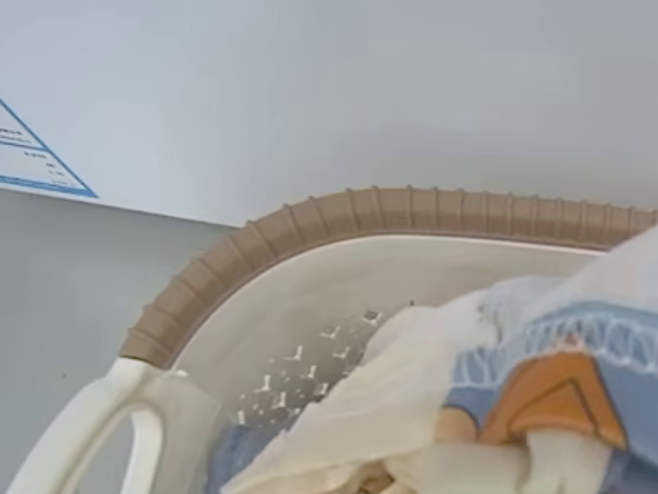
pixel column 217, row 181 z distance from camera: 31 centimetres.
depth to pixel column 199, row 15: 22 centimetres.
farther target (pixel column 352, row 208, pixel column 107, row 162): Pixel column 107, row 162.
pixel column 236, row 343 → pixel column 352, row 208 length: 4 centimetres.
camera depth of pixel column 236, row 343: 22 centimetres.
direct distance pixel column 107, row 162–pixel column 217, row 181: 4 centimetres.
